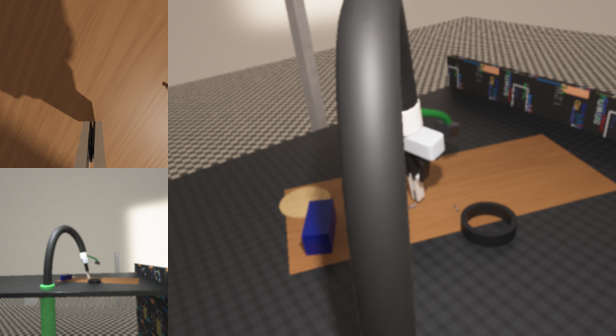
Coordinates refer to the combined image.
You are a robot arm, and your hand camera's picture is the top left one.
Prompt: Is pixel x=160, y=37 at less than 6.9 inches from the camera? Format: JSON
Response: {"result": true}

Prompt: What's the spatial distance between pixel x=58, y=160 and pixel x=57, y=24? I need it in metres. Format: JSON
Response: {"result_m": 0.13}

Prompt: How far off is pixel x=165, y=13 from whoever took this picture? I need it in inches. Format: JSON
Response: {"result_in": 4}

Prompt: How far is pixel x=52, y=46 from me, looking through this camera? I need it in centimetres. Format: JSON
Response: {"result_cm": 13}

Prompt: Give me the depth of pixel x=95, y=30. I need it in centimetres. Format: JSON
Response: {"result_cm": 12}

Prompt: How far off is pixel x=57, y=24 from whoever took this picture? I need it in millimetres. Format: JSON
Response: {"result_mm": 121}

